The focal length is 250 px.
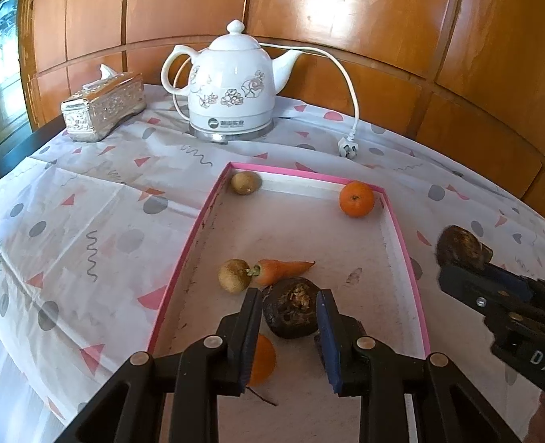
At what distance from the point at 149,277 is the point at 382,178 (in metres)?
0.313

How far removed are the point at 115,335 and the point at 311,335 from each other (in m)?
0.154

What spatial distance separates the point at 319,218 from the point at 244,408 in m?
0.197

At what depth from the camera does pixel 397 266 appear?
0.208m

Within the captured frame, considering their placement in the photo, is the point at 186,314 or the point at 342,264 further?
the point at 342,264

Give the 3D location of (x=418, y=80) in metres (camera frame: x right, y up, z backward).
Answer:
(0.278, 0.281, -0.359)

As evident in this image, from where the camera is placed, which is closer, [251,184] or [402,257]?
[402,257]

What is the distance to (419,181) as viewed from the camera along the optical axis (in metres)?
0.332

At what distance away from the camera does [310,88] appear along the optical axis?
445mm

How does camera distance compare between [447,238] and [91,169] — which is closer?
[447,238]

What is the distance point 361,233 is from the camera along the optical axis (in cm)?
25.0

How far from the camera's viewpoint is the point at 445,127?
39.0 cm

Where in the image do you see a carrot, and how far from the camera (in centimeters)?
(283, 269), 18.7 centimeters

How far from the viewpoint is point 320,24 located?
0.348 m

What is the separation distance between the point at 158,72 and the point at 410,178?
0.631m

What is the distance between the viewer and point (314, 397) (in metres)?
0.134

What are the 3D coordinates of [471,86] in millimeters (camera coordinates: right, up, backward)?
(385, 276, -309)

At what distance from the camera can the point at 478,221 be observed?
0.312 meters
